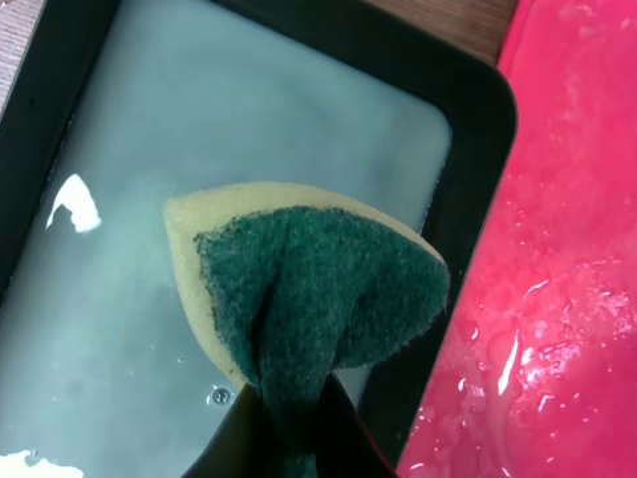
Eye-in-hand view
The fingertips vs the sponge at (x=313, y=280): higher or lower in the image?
Lower.
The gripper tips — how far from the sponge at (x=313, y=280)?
About 3.2 cm.
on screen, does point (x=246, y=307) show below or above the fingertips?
Above.
